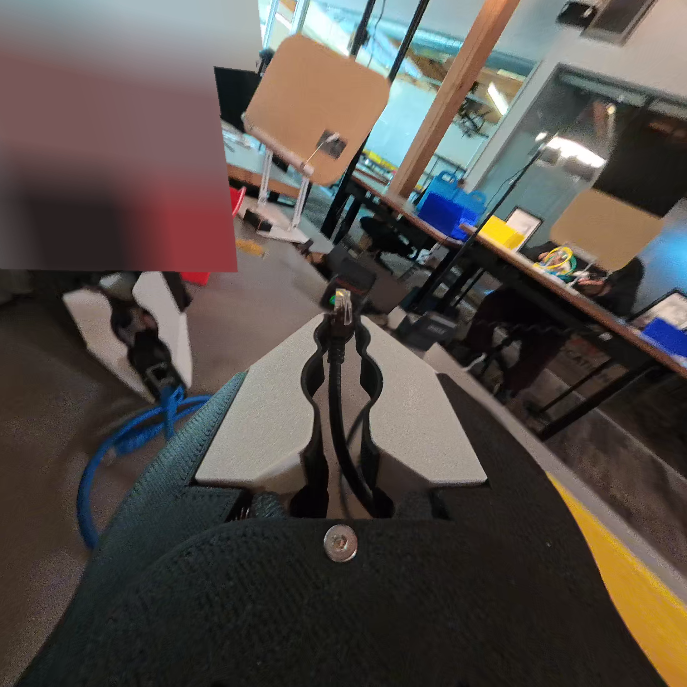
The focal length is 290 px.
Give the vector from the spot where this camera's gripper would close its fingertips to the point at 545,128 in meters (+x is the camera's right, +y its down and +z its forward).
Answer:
(2.207, -2.343, 3.002)

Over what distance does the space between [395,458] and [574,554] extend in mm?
35

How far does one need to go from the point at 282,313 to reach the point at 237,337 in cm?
10.8

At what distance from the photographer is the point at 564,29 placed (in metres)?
2.855

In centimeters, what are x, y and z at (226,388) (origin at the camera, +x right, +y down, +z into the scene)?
(-3.6, 1.4, 9.0)

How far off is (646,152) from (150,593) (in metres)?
1.677

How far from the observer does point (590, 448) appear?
2321 millimetres

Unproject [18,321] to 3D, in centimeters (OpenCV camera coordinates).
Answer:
(-29.8, -2.0, 26.4)

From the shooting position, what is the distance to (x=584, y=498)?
18.72 inches

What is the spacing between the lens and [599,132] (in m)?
2.911

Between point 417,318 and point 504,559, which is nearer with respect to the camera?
point 504,559

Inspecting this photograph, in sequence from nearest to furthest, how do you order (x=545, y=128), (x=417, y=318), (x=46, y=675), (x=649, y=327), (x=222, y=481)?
(x=46, y=675)
(x=222, y=481)
(x=417, y=318)
(x=649, y=327)
(x=545, y=128)

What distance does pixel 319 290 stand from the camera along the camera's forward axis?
1.961 ft

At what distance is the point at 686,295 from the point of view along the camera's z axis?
1.733 m

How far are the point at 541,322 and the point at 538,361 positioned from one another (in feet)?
1.550

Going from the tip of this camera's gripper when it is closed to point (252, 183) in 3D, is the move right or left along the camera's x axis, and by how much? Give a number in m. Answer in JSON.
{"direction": "left", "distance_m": 0.256}

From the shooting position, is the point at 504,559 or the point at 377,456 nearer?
the point at 504,559

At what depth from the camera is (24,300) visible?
0.283 metres

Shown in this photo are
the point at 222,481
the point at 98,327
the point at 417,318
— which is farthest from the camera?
the point at 417,318

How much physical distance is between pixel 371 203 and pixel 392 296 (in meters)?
1.719

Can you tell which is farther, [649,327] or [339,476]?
[649,327]

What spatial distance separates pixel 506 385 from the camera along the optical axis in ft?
7.068

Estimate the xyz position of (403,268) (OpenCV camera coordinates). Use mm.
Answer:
(730, -903, 3489)

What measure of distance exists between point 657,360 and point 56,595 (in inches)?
71.89

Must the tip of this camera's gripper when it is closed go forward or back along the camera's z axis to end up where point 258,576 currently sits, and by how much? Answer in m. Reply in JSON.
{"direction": "back", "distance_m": 0.107}

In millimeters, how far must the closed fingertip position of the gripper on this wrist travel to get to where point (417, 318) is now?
464

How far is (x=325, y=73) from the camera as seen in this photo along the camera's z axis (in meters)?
0.618
